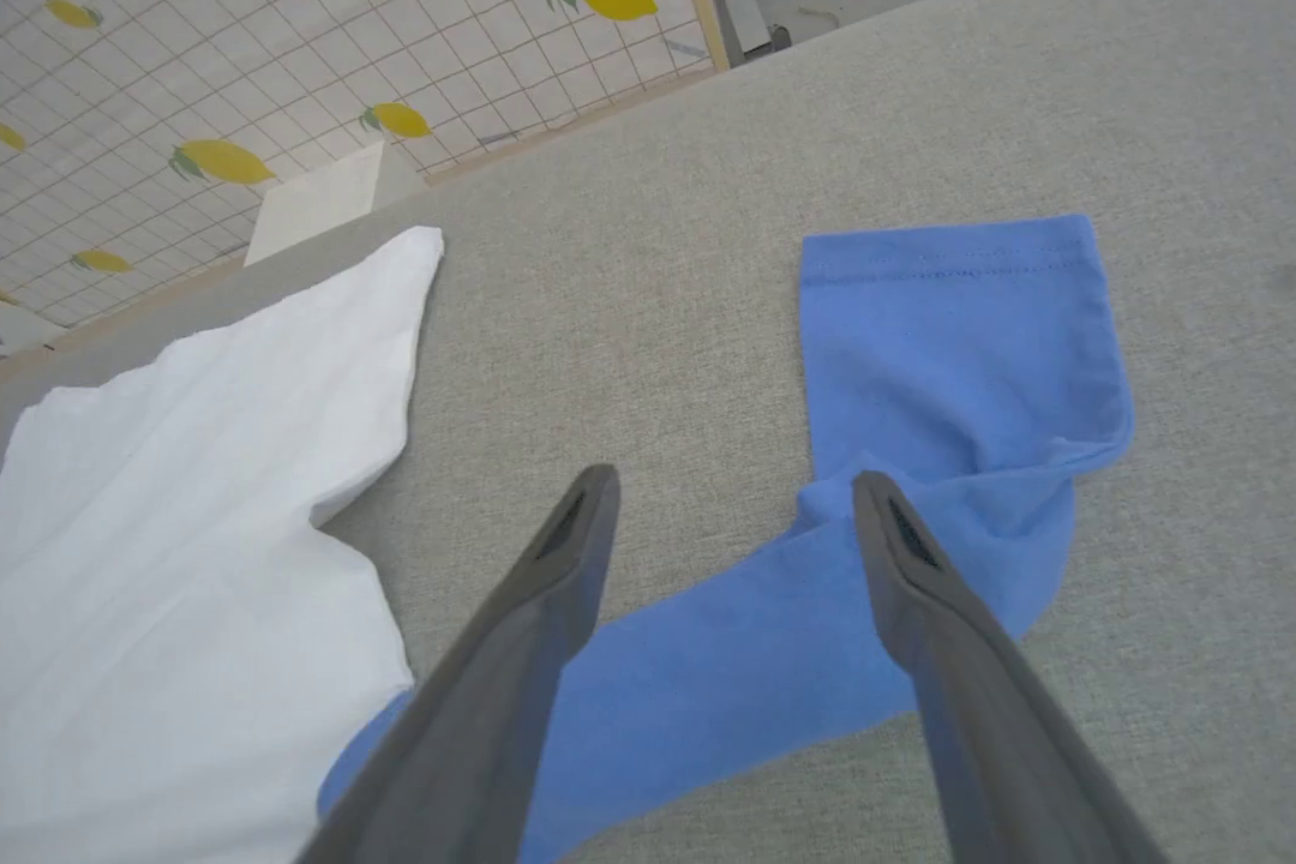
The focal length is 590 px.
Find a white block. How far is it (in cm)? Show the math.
Location: (337, 193)
Opposite edges: (254, 228), (408, 163)
Size in the image = sqrt((408 - 254)**2 + (228 - 163)**2) = 167 px
Real size ~ 24.2 cm
Depth = focal length * real size / size in the image = 590 * 24.2 / 167 = 85.5 cm
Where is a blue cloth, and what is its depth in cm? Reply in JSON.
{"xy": [967, 391], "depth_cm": 19.1}
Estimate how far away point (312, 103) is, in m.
0.756
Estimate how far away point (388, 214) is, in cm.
36.7
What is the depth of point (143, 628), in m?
0.256
